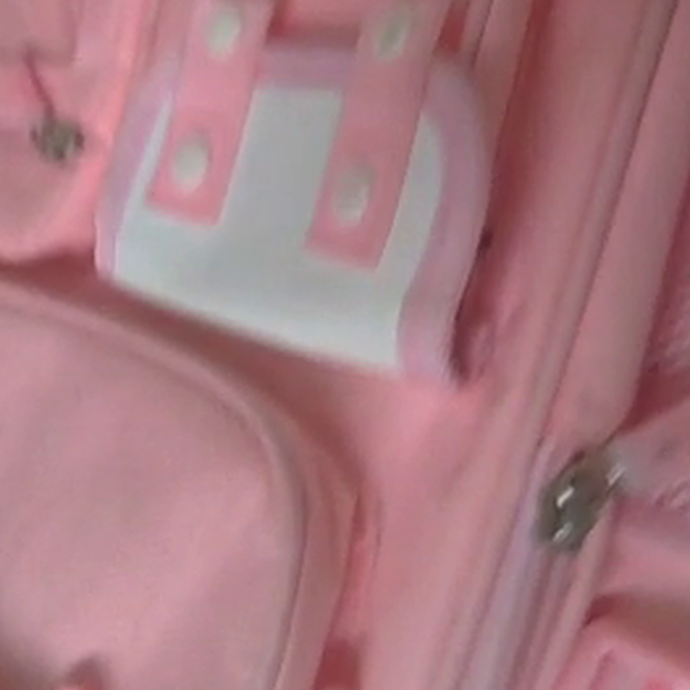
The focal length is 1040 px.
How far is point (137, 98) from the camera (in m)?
0.265
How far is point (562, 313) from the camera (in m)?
0.181
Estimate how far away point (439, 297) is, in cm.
18.6
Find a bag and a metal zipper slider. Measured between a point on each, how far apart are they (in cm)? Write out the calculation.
Bag: at (473, 169), depth ≈ 18.8 cm
Metal zipper slider: at (578, 497), depth ≈ 17.0 cm
Difference across the image ≈ 5.6 cm
Depth difference = 18.8 − 17.0 = 1.8 cm
Total distance = √(difference across the image² + depth difference²) = √(5.6² + 1.8²) = 5.9 cm
